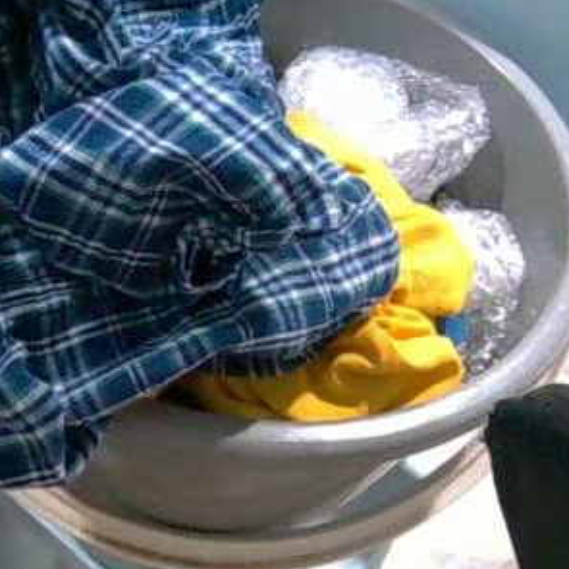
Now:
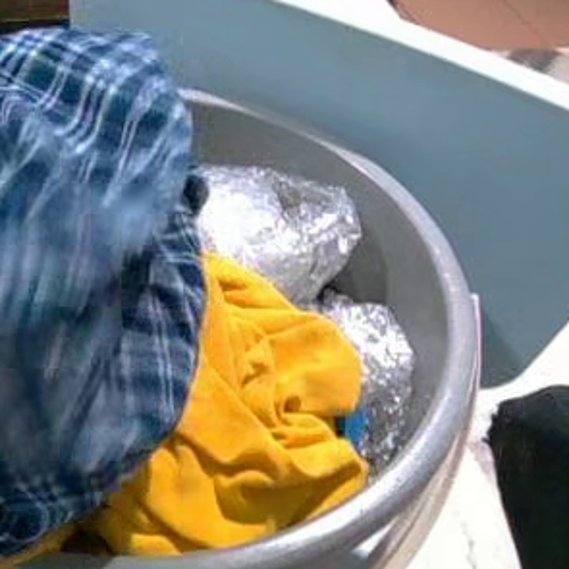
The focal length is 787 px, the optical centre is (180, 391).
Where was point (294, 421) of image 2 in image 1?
[398, 313]
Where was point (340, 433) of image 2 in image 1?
[441, 332]
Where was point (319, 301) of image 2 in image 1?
[432, 203]
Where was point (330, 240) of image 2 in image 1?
[455, 139]
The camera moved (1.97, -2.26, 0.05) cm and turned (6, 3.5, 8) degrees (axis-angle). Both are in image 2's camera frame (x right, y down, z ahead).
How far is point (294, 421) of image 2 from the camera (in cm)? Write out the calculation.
In image 1: (398, 313)
Lens distortion: small
Corrected for the turn = (398, 313) rotated by (-6, -3.5, -8) degrees = (339, 370)
Parallax in y = 370 - 421 = -51 px
Pixels from centre = 370 - 391 = -21 px
Depth = (focal length * move down - pixels from centre * move ahead) / parallax = (787 * (-2.26) - (-21) * 0.05) / (-51) = (-1778.62 - (-1.05)) / (-51) = -1777.57 / (-51) = 34.9 cm
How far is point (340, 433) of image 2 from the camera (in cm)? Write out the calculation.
In image 1: (441, 332)
Lens distortion: small
Corrected for the turn = (441, 332) rotated by (-6, -3.5, -8) degrees = (383, 383)
Parallax in y = 383 - 433 = -50 px
Pixels from centre = 383 - 391 = -8 px
Depth = (focal length * move down - pixels from centre * move ahead) / parallax = (787 * (-2.26) - (-8) * 0.05) / (-50) = (-1778.62 - (-0.4)) / (-50) = -1778.22 / (-50) = 35.6 cm
